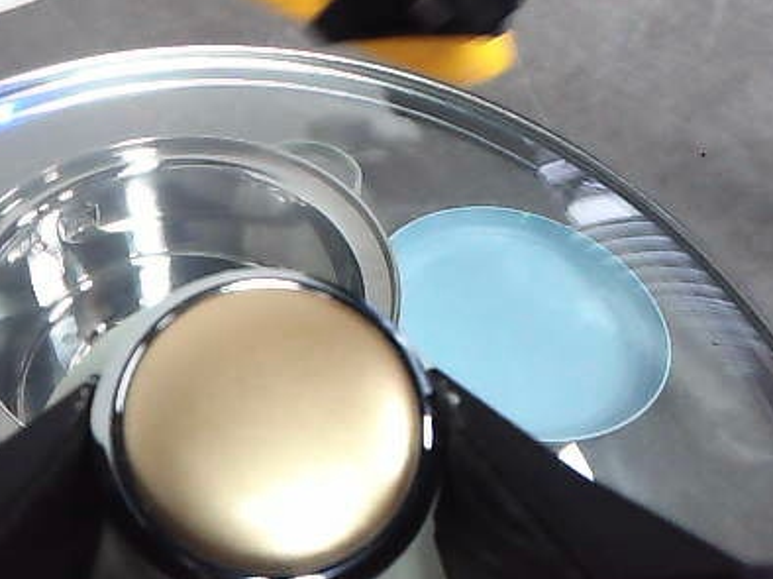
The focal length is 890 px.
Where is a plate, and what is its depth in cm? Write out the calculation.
Pixel: (526, 318)
Opposite edges: (403, 227), (654, 402)
Size in pixels = √((654 - 403)² + (402 - 227)²) = 306 px
Physical size ≈ 20.0 cm
Depth = focal length · physical size / size in pixels = 890 · 20.0 / 306 = 58.2 cm
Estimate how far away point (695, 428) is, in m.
0.552
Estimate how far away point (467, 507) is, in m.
0.111
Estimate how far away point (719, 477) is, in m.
0.529
